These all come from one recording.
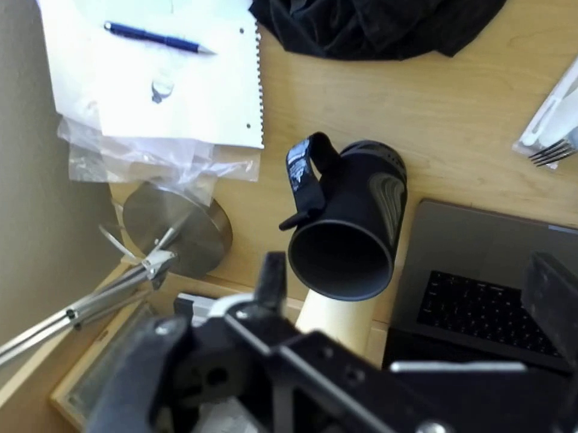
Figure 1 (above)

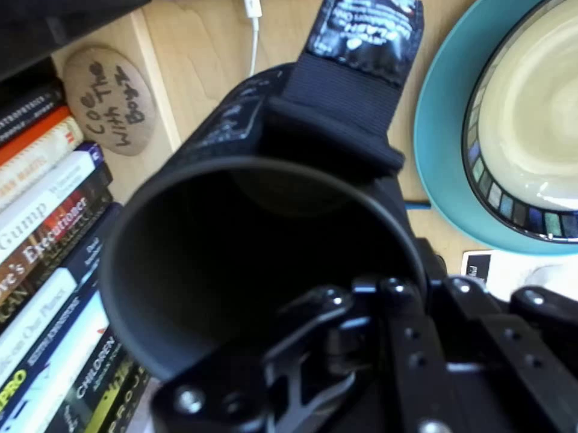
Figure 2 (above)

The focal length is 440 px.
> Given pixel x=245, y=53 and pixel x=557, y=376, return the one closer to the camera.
pixel x=557, y=376
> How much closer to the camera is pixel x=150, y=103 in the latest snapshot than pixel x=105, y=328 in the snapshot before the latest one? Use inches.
16.0
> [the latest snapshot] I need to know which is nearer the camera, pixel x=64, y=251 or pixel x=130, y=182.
pixel x=64, y=251
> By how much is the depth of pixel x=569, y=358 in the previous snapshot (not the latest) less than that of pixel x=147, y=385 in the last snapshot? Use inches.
12.6
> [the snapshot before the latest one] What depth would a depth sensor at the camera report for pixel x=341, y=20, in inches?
16.5
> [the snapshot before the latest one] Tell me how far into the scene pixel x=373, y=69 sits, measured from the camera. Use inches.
18.9
